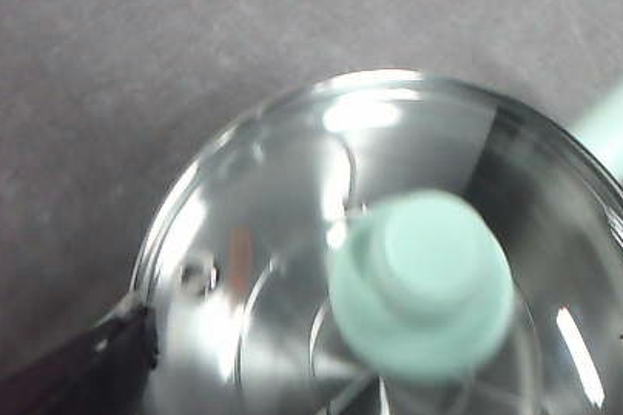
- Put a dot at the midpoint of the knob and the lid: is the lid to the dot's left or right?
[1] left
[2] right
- [1]
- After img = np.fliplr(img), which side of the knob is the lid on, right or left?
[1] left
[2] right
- [2]
